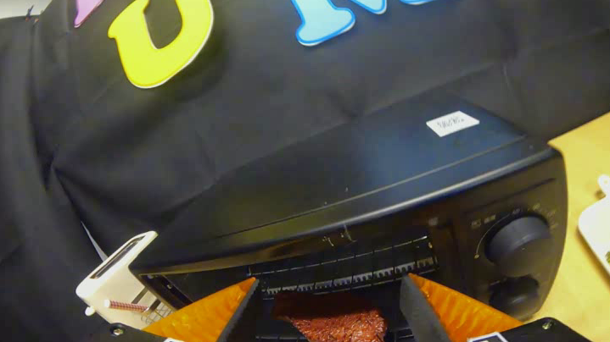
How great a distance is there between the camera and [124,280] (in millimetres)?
314

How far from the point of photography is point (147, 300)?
1.015 feet

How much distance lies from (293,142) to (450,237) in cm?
36.8

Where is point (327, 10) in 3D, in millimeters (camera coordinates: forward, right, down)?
(369, 31, -292)

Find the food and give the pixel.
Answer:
(337,329)

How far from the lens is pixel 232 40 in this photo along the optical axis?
0.42m

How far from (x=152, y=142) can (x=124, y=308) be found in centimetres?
37.9

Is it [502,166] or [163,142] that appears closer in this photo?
[502,166]

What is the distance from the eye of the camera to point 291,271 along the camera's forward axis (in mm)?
293

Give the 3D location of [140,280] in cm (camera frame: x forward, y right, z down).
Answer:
(19.9, -15.3, 11.3)

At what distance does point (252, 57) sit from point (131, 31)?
0.34m

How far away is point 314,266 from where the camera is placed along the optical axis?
0.949 ft

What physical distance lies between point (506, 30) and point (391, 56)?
21.5cm

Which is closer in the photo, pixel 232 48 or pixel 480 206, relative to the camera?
pixel 480 206

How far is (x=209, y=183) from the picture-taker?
51.5cm

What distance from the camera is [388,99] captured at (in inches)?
15.57

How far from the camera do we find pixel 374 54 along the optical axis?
0.38m

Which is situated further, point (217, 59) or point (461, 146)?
point (217, 59)
